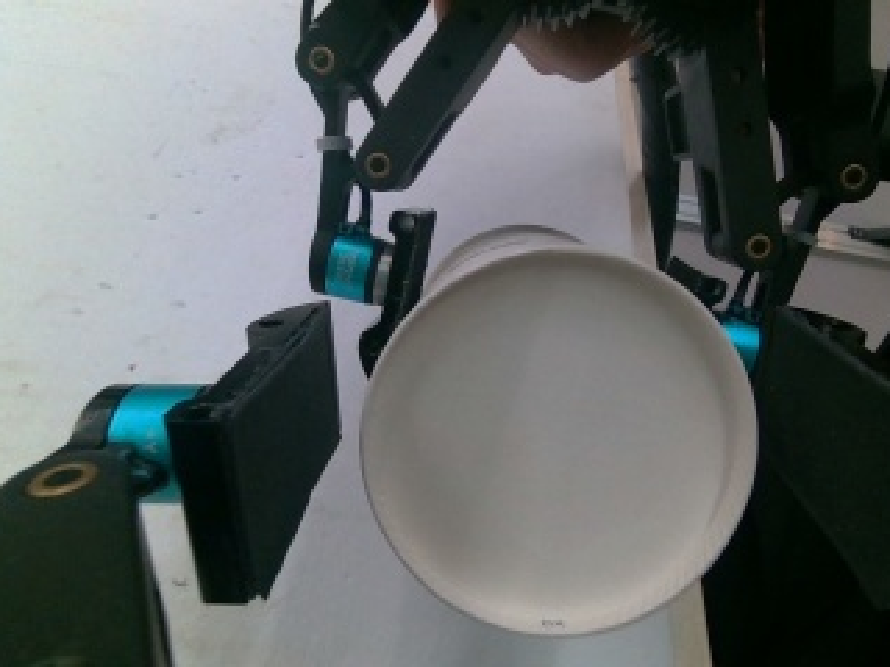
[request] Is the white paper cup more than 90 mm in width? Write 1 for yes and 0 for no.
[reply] 0
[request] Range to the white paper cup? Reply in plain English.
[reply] The distance between the lens and the white paper cup is 82 mm.
